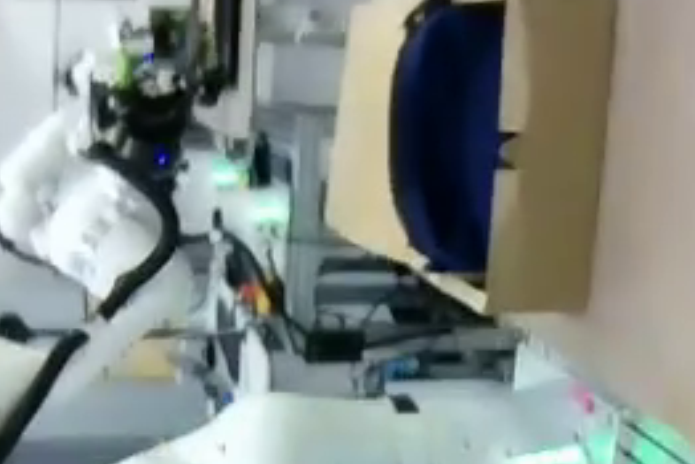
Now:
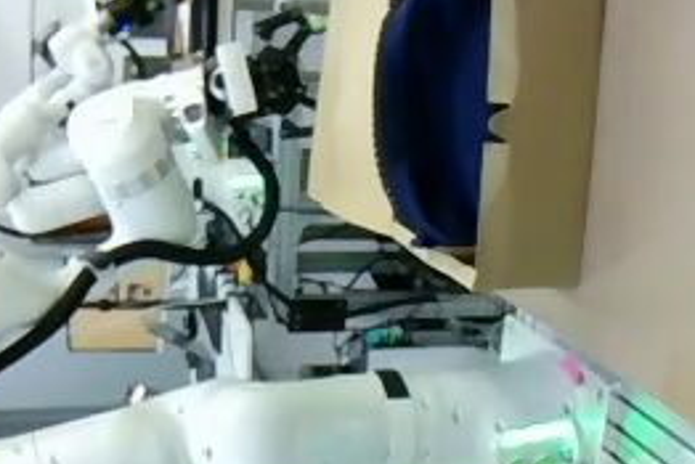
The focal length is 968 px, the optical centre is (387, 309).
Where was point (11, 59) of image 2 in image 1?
[34, 89]
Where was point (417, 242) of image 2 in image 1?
[430, 267]
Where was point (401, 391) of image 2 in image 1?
[412, 407]
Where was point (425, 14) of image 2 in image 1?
[440, 45]
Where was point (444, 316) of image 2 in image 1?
[460, 350]
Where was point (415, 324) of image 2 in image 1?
[431, 357]
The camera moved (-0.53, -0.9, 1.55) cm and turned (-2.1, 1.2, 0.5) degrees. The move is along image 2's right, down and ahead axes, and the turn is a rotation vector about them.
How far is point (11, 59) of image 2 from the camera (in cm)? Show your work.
Match in image 1: (34, 89)
Lens distortion: too large to triangulate
Depth by eye ≈ 521.1 cm
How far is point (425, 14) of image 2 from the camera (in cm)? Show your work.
Match in image 1: (440, 45)
Lens distortion: too large to triangulate
Depth by eye ≈ 70.0 cm
